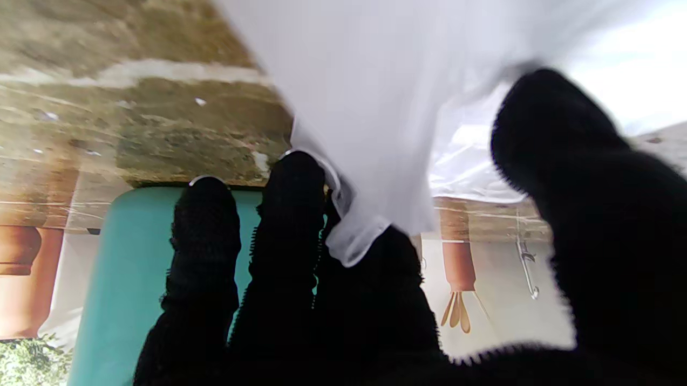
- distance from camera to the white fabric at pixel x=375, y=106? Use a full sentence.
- The white fabric at pixel x=375, y=106 is at a depth of 8.3 centimeters.
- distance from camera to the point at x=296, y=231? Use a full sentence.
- The point at x=296, y=231 is at a depth of 9.1 centimeters.
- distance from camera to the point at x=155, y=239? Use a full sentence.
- The point at x=155, y=239 is at a depth of 15.0 centimeters.
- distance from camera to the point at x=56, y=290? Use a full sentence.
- The point at x=56, y=290 is at a depth of 41.1 centimeters.
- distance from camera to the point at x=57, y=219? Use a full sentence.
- The point at x=57, y=219 is at a depth of 31.3 centimeters.
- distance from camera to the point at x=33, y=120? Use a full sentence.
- The point at x=33, y=120 is at a depth of 9.4 centimeters.
